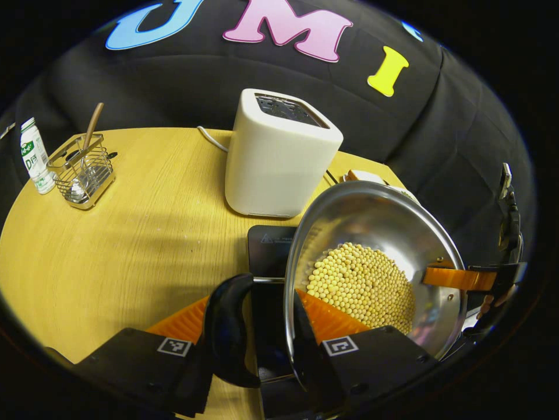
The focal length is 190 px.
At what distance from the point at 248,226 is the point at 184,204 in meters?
0.11

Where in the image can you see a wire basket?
[82, 172]

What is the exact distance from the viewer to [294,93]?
49.1 cm

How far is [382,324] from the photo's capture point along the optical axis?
0.15 metres

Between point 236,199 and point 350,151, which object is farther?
point 350,151

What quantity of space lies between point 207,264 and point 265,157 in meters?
0.16

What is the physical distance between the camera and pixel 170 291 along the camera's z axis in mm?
167

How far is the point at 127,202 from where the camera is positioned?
223 mm

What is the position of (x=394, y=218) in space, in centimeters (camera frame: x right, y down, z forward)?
(15.7, 1.2, 22.1)

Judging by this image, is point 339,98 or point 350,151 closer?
point 339,98

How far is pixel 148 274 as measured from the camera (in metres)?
0.17

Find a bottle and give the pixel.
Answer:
(33, 154)

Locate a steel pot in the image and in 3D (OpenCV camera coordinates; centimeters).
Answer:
[374,225], at (12.7, 2.2, 22.7)

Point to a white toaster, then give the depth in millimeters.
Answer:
[280,154], 195 millimeters

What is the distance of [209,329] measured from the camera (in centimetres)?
7.6

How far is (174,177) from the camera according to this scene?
290 millimetres

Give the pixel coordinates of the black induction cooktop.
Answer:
(269, 248)

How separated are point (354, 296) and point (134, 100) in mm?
737

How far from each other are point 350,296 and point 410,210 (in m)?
0.15

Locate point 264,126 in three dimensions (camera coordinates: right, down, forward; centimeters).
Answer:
(-1.3, -9.2, 16.6)

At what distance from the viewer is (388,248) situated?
0.758 ft

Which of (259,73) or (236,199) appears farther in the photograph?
(259,73)
